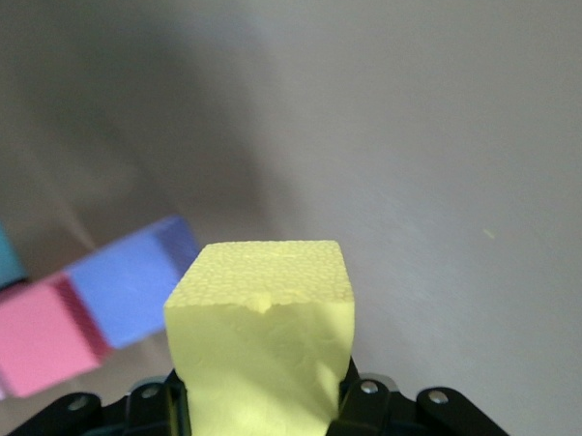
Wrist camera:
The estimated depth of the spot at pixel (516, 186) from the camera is 10.6 in.
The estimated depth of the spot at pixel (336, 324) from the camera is 4.4 in.
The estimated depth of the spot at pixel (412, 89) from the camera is 10.1 in.
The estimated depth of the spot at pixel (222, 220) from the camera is 10.9 in.
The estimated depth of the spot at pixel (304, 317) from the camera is 4.3 in.
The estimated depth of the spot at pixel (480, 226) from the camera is 10.9 in.
